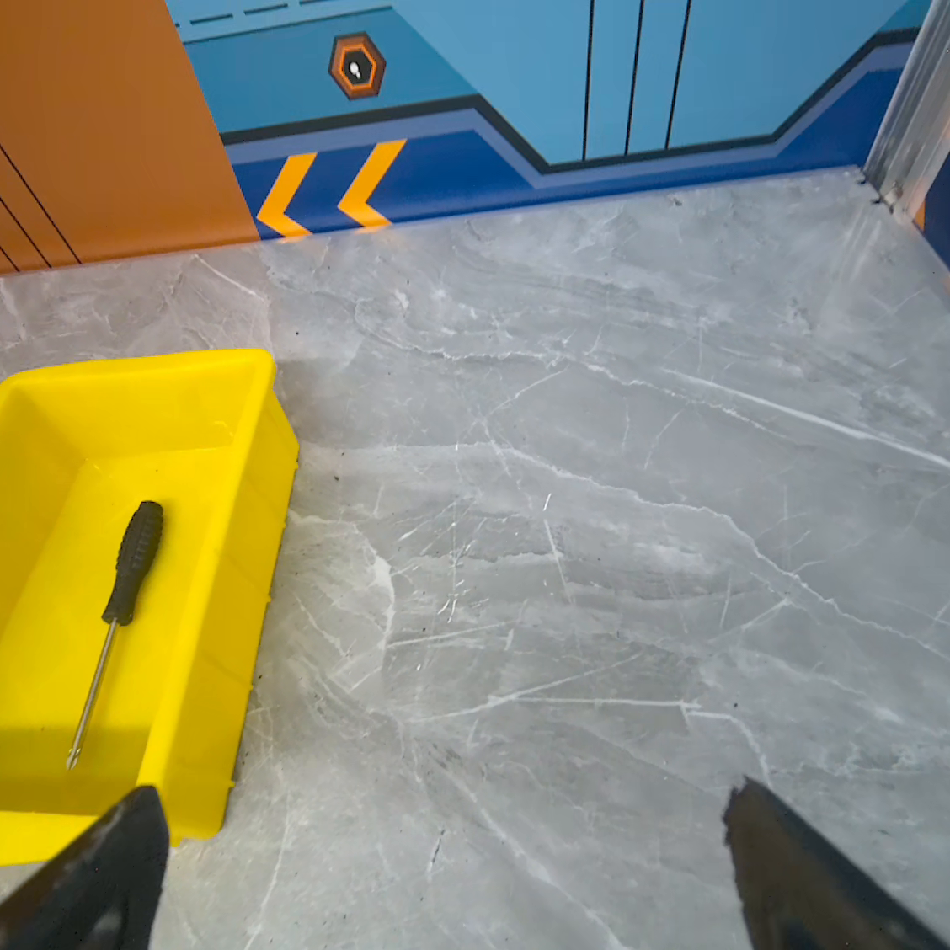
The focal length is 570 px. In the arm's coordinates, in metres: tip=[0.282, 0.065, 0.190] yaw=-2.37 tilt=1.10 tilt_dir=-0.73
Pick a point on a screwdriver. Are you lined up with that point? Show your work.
Screwdriver: pixel (141, 538)
Spot straight below the gripper: (513, 896)
Error right in the picture: about -0.214 m
Error up in the picture: about 0.168 m
Picture right, in the arm's axes = (cos(yaw), sin(yaw)) = (cos(-2.37), sin(-2.37)) = (-0.717, -0.697)
Picture up, in the arm's axes = (-sin(yaw), cos(yaw)) = (0.697, -0.717)
Move = error right * picture right + error up * picture up = -0.214 * (-0.717, -0.697) + 0.168 * (0.697, -0.717) = (0.271, 0.029) m
Target = tip + move = (0.282, 0.065) + (0.271, 0.029) = (0.553, 0.094) m
Distance to move = sqrt(0.271^2 + 0.029^2) = 0.273 m
Lined up (within 0.02 m)? 0.273 >= 0.02, so no
